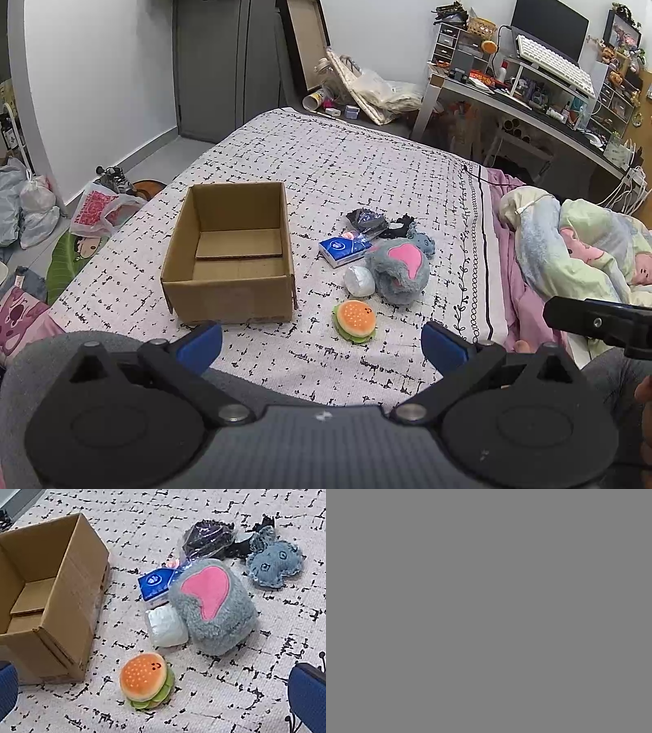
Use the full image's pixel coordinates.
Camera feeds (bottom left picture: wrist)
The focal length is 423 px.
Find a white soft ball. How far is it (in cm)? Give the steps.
Position in the image: (168, 627)
Endpoints: (159, 606), (173, 646)
Span in the image = √((173 − 159)² + (646 − 606)²) = 42 px
Real span ≈ 4.6 cm
Depth = focal length × real span ÷ span in the image = 423 × 4.6 ÷ 42 = 46.3 cm
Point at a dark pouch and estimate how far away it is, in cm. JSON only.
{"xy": [210, 536], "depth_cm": 51.7}
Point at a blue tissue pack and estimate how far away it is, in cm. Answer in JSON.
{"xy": [155, 585], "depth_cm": 50.0}
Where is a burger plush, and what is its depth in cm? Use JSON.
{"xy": [148, 680], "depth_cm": 39.5}
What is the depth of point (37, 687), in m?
0.489
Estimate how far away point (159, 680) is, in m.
0.393
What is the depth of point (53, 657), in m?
0.427
